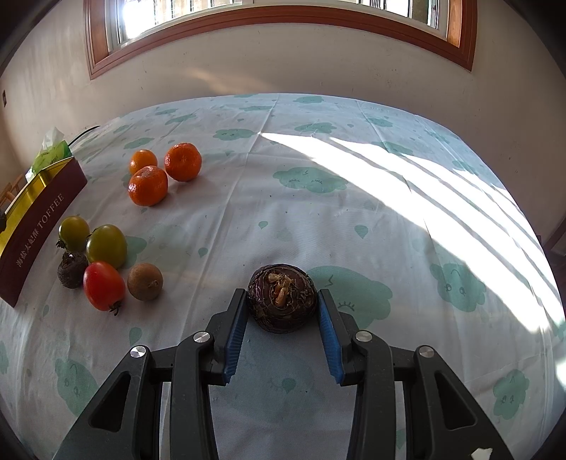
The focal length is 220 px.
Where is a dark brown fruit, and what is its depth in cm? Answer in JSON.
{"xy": [282, 293], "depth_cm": 10.4}
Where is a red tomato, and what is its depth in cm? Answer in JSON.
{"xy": [105, 286], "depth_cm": 10.3}
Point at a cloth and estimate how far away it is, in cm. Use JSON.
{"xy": [368, 197], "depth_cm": 19.0}
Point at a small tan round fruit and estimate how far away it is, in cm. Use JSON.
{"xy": [144, 278], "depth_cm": 11.3}
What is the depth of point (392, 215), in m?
0.175
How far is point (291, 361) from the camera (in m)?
0.104
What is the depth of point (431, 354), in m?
0.060
